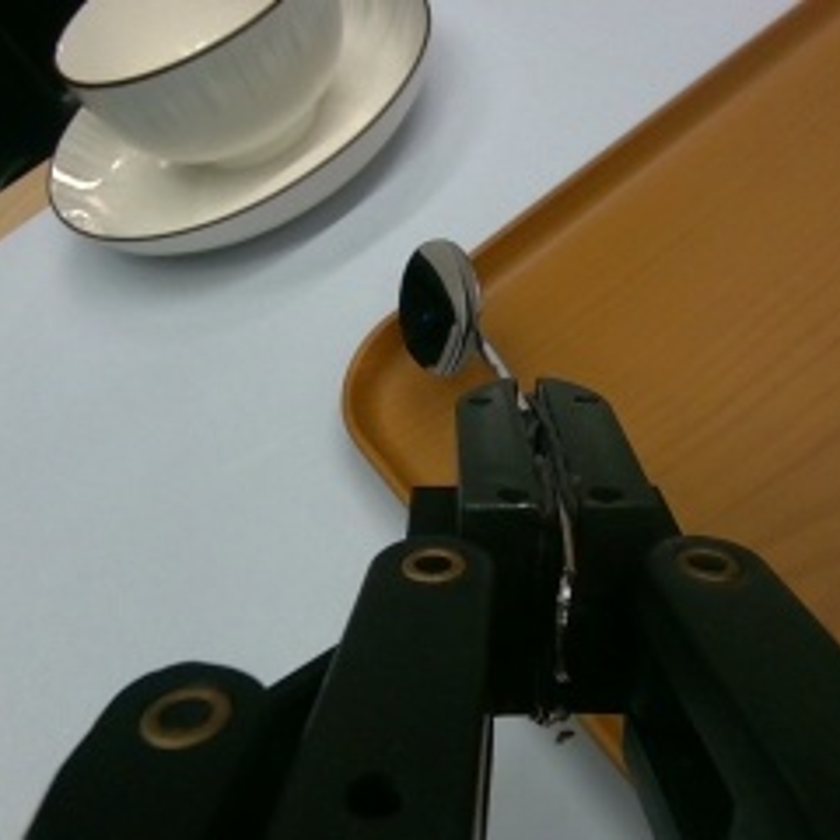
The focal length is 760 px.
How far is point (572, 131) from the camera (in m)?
0.29
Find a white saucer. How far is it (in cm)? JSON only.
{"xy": [148, 204], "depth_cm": 33.2}
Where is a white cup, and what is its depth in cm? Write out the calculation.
Position in the image: (201, 75)
Endpoints: (68, 84), (327, 84)
Size in the image = 327 - 68 = 259 px
Physical size ≈ 9.4 cm
Distance = focal length · physical size / size in the image = 760 · 9.4 / 259 = 27.6 cm
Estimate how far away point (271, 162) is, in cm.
32.5
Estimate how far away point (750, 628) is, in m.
0.06
